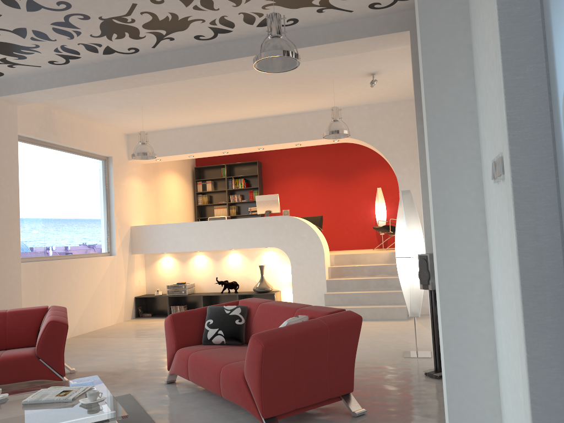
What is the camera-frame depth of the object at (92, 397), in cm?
330.4
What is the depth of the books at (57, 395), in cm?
345.6
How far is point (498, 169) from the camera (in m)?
1.553
